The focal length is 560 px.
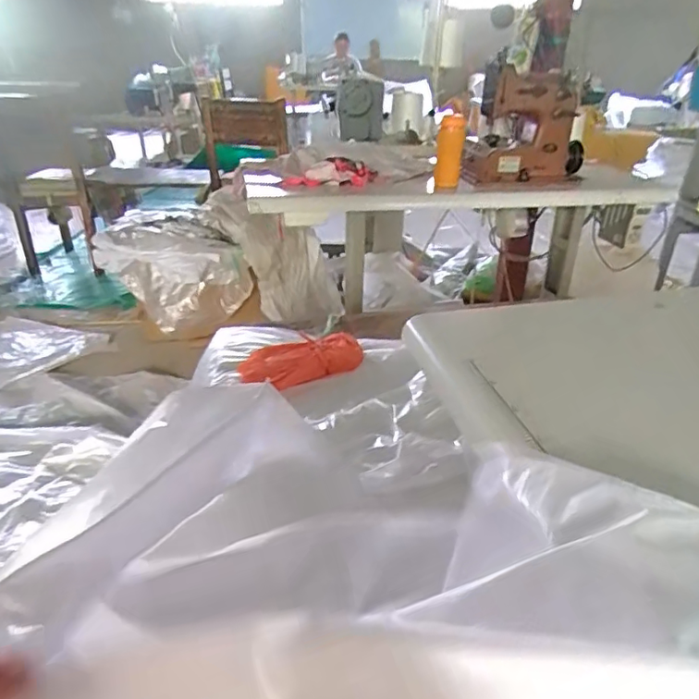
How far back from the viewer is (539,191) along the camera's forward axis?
1.51m

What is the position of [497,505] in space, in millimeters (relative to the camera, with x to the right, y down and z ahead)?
(127, 133, 476)

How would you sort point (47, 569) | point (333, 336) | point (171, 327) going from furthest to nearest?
1. point (171, 327)
2. point (333, 336)
3. point (47, 569)

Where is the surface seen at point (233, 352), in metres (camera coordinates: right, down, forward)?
(-0.247, 0.007, 1.185)

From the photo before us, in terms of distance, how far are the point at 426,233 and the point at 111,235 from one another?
1435 mm

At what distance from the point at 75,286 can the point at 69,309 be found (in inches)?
9.98

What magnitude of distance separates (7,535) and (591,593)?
128.8 cm

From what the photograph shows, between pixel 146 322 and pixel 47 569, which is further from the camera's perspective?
pixel 146 322

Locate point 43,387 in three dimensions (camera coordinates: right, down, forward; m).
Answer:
(-0.973, 0.122, 1.774)

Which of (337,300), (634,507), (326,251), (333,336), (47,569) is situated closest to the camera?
(634,507)

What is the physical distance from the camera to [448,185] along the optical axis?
1448 mm

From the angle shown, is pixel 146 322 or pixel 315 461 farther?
pixel 146 322

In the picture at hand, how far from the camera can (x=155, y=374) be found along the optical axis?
186.8 cm

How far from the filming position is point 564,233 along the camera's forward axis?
1.74m

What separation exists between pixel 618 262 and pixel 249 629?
2071mm

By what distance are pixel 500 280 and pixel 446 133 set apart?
824 mm

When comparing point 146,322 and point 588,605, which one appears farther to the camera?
point 146,322

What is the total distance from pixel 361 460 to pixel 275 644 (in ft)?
1.88

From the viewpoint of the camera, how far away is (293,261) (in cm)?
202.2

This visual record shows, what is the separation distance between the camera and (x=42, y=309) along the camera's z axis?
7.792 feet

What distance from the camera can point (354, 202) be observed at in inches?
53.86

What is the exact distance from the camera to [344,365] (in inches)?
43.56

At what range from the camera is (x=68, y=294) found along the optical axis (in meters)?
2.50
